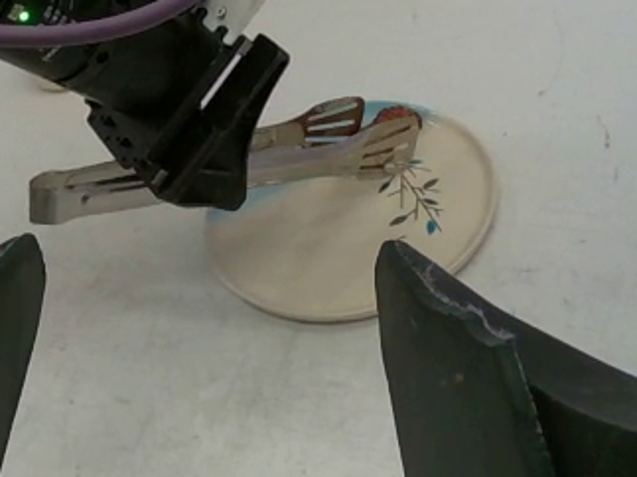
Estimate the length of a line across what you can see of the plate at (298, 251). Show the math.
Real size ≈ 20.2 cm
Edge pixels: (248, 300), (477, 140)
Apparent size = √((477 − 248)² + (300 − 140)²) = 279 px
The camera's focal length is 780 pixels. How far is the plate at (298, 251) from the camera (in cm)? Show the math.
Depth = focal length × real size / apparent size = 780 × 20.2 / 279 = 56.5 cm
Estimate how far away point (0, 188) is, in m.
0.712
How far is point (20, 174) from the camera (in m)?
0.718
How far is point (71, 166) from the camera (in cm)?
70.4
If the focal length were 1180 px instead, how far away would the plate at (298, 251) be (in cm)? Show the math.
Depth = focal length × real size / apparent size = 1180 × 20.2 / 279 = 85.4 cm
